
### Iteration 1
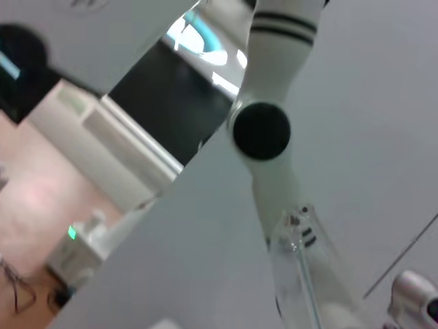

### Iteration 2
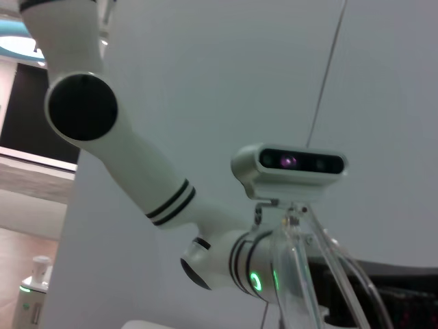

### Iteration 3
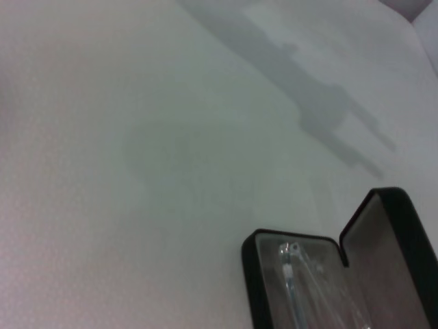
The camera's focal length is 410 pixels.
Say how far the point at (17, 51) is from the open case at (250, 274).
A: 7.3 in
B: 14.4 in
A: 7.3 in
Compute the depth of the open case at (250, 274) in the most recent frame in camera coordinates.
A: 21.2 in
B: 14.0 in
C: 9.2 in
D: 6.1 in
C: 9.2 in
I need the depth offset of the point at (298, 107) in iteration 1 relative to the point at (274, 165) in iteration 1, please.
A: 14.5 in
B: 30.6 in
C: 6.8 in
A: 14.5 in
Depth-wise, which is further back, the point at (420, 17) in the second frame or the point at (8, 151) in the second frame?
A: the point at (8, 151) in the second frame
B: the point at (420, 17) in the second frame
A: the point at (8, 151) in the second frame
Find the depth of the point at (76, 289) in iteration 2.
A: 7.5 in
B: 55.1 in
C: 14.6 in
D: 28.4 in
D: 28.4 in
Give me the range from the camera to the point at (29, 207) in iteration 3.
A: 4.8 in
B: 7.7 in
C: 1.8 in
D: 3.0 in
B: 7.7 in
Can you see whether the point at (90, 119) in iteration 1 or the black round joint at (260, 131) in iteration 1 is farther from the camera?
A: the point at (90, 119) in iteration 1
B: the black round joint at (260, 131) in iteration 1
A: the point at (90, 119) in iteration 1
